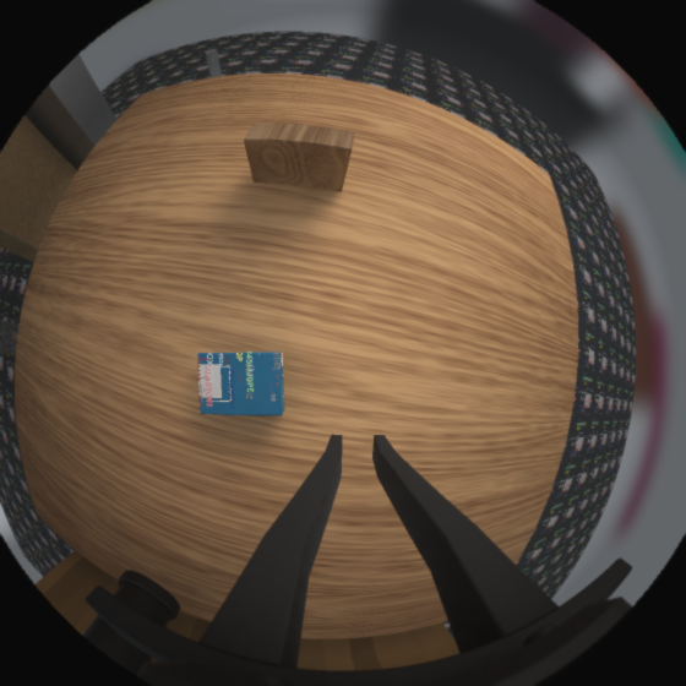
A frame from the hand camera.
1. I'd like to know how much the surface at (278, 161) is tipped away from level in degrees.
90
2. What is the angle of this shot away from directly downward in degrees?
9
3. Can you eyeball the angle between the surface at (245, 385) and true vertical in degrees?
90
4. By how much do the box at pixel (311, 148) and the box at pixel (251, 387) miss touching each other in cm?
14.9
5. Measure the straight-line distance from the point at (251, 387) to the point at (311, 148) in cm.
17.7
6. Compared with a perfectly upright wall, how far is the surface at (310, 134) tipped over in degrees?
90
